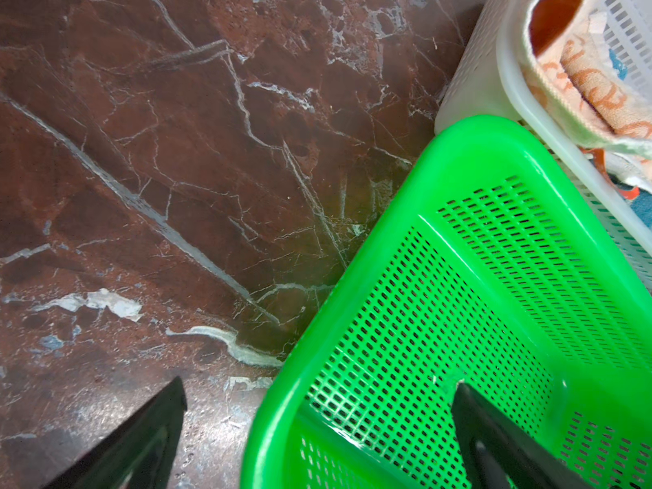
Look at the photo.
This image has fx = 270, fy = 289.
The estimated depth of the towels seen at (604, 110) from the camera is 10.7 in.
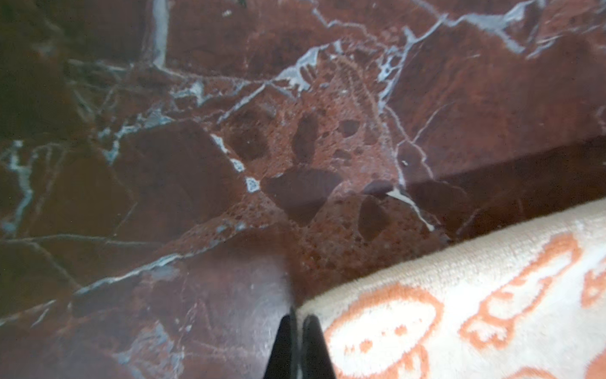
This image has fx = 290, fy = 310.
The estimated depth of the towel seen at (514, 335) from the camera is 5.2 in.
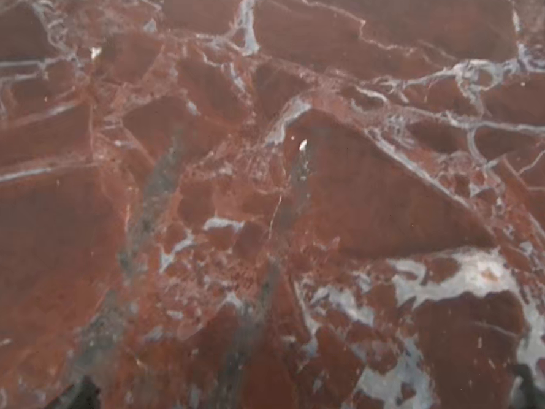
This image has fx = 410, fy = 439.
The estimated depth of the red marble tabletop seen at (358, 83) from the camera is 7.8 in.
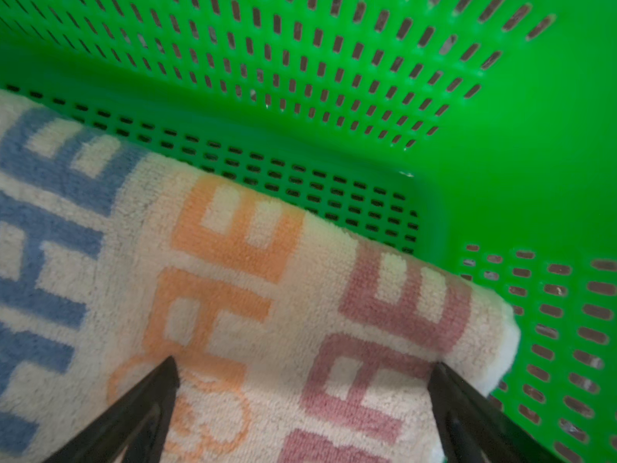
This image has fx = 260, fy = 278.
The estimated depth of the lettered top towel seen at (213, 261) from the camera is 3.5 in.
